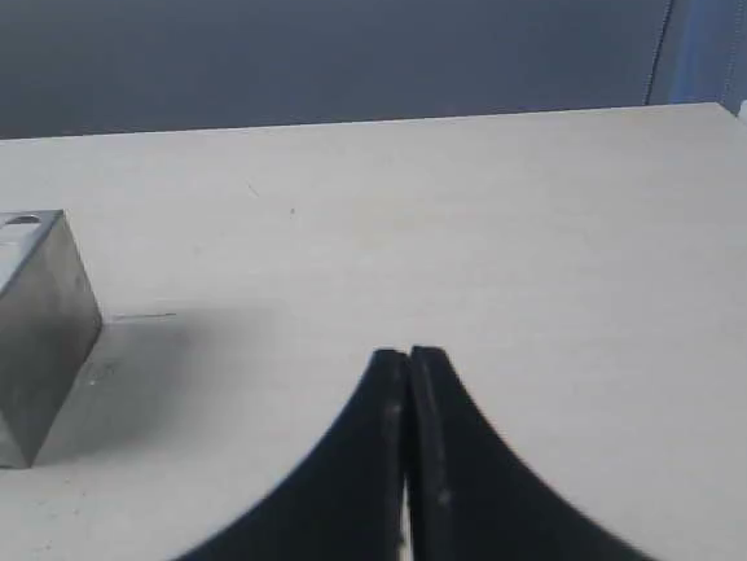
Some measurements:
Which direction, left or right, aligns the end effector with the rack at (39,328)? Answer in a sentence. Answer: The rack at (39,328) is positioned to the gripper's left.
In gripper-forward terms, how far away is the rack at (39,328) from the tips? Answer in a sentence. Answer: Ignoring sideways offset, the rack at (39,328) is ahead of the fingertips along the approach axis by 19.8cm.
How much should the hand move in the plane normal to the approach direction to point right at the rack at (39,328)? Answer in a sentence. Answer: The in-plane displacement from the gripper axis to the rack at (39,328) amounts to 19.3cm left and 9.8cm down.
